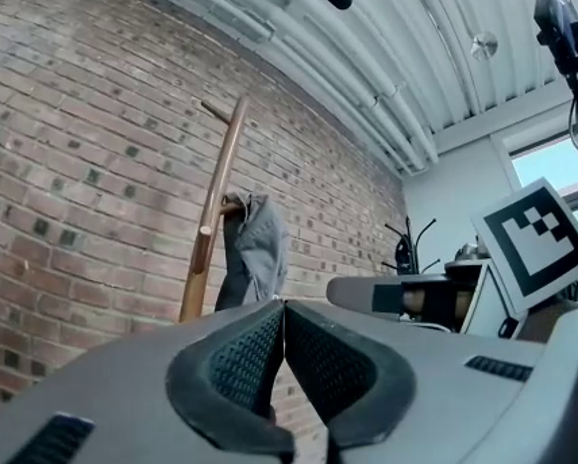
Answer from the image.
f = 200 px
the spot at pixel (158,54) depth estimate: 53.6 cm.
the spot at pixel (149,144) depth estimate: 51.5 cm.
the spot at pixel (411,173) depth estimate: 196.4 cm.
